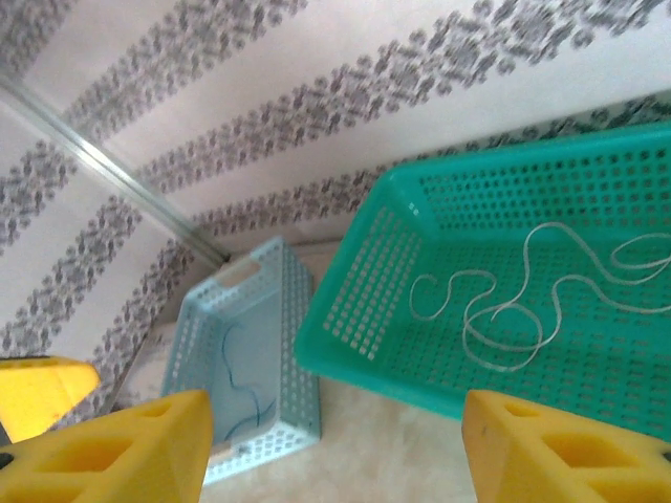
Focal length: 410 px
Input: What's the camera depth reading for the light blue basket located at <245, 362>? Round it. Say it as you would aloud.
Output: Sixty-one centimetres.
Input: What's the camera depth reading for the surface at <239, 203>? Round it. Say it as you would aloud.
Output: Seventy-one centimetres.
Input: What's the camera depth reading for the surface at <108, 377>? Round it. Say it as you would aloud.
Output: Seventy-three centimetres.
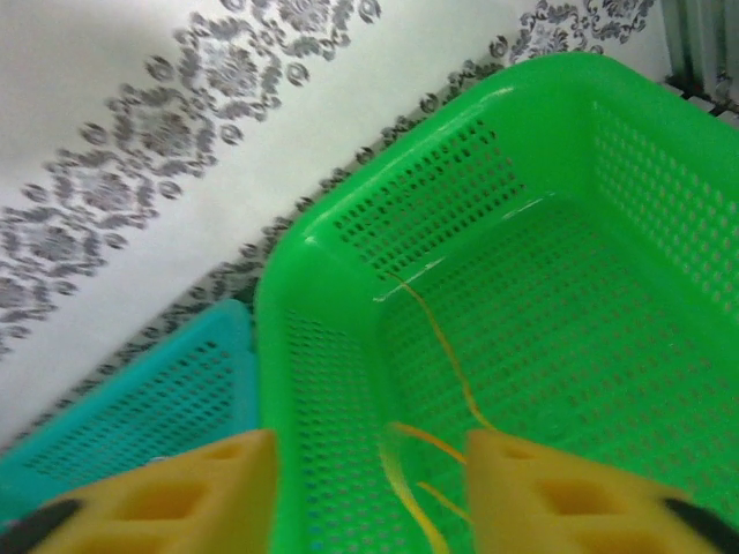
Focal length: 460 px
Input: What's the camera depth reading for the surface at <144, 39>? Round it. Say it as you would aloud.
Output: Twenty-six centimetres.
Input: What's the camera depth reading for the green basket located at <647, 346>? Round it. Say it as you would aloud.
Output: Twenty-five centimetres.
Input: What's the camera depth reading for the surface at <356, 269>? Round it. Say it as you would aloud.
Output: Thirty-six centimetres.
